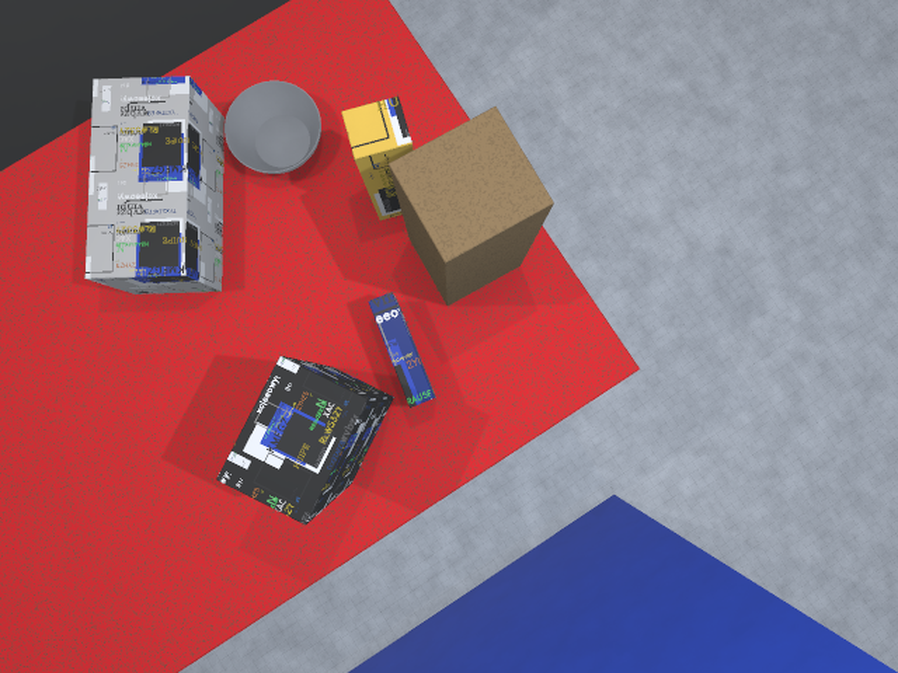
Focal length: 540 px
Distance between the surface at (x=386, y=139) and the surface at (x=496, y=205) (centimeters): 12.7 centimeters
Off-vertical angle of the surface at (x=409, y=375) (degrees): 90°
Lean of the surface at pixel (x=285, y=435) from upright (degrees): 90°
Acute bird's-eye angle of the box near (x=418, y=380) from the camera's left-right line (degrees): 68°
